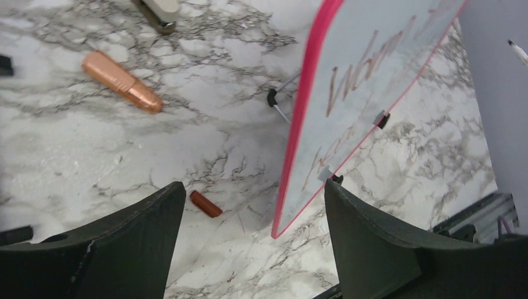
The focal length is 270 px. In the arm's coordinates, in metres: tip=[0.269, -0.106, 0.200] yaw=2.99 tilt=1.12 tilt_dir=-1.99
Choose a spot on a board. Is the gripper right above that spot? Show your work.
Board: at (375, 37)
Spot straight below the gripper: (181, 194)
Gap right in the image ≈ 0.061 m
Gap up in the image ≈ 0.088 m
Image right, in the arm's axes = (cos(yaw), sin(yaw)) = (cos(2.99), sin(2.99)) = (-0.989, 0.151)
Image up, in the arm's axes = (-sin(yaw), cos(yaw)) = (-0.151, -0.989)
Move = gap right * image right + gap up * image up = 0.061 * (-0.989, 0.151) + 0.088 * (-0.151, -0.989) = (-0.074, -0.078) m
New position = tip + move = (0.269, -0.106) + (-0.074, -0.078) = (0.195, -0.184) m
Length of the move = sqrt((-0.074)^2 + (-0.078)^2) = 0.108 m
Lined up (within 0.02 m)? 0.108 >= 0.02, so no
